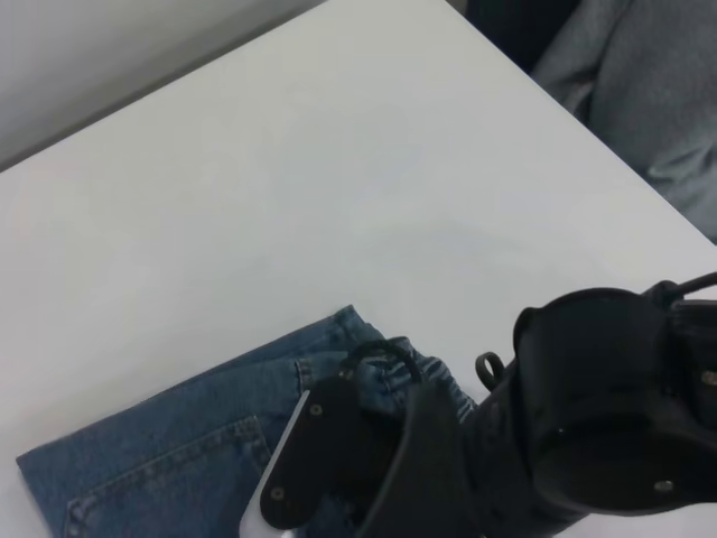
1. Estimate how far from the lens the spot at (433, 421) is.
The distance from the camera to the spot at (433, 421) is 0.110 m.
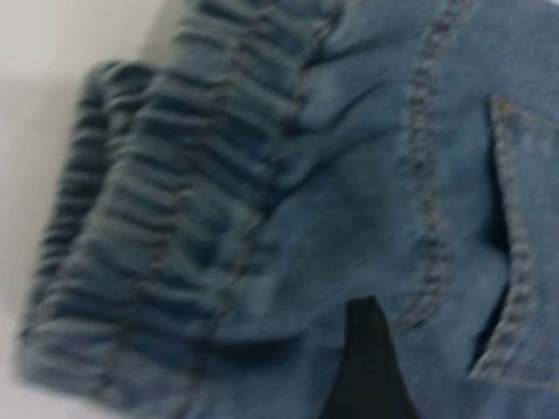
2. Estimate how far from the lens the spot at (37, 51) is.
The distance from the camera to the spot at (37, 51) is 0.145 m.
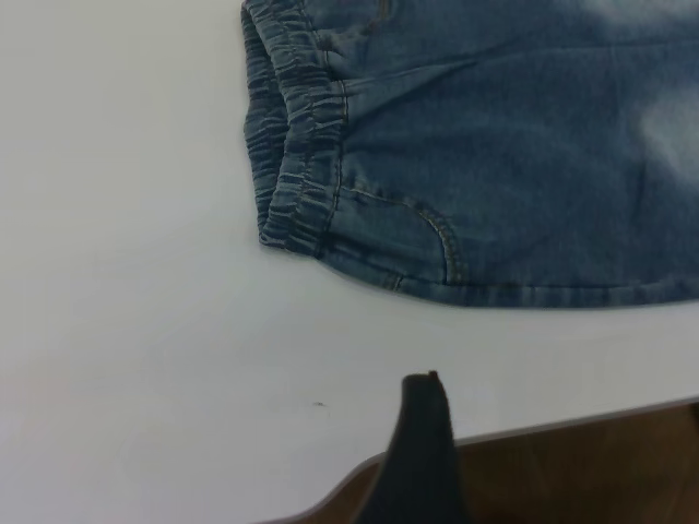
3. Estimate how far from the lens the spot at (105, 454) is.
The distance from the camera to the spot at (105, 454) is 0.394 m.
